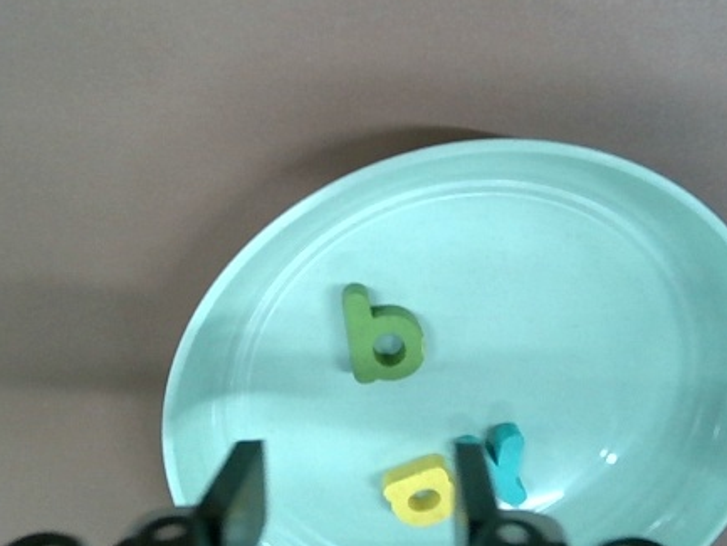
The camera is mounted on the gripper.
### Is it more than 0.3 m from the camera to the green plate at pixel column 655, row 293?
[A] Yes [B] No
B

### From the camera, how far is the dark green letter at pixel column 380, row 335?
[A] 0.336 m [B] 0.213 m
B

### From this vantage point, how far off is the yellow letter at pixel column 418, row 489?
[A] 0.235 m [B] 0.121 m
A

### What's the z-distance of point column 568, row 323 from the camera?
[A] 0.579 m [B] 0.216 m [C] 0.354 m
B

